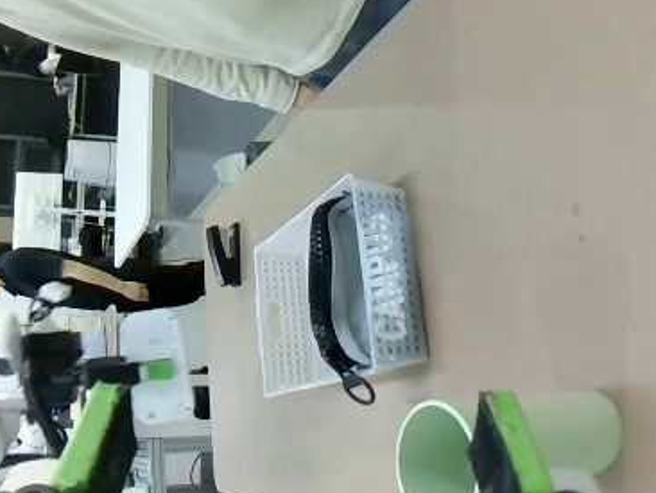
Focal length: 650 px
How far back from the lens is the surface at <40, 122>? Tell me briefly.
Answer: It's roughly 229.3 inches from the lens.
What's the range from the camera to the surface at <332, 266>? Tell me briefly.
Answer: 26.6 inches or so.
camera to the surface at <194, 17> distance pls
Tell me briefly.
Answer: Approximately 30.0 inches.
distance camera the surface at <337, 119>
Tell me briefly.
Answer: Roughly 33.7 inches from the viewpoint.
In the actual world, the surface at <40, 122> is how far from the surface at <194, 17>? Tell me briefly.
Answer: Best guess: 227.5 inches.
